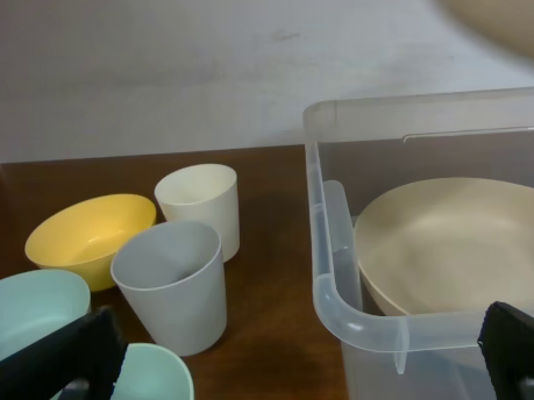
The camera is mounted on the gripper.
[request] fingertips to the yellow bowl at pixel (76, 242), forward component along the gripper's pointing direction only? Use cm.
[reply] about 26.4cm
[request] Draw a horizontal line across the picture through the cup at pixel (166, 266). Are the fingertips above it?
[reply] no
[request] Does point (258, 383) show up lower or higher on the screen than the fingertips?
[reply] lower
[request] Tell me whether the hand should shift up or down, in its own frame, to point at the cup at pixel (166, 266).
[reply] down
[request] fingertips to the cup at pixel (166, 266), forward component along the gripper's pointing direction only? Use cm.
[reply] about 17.1cm
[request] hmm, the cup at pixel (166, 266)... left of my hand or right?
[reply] left
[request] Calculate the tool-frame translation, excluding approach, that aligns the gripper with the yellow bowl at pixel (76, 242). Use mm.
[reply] left: 246mm, down: 153mm
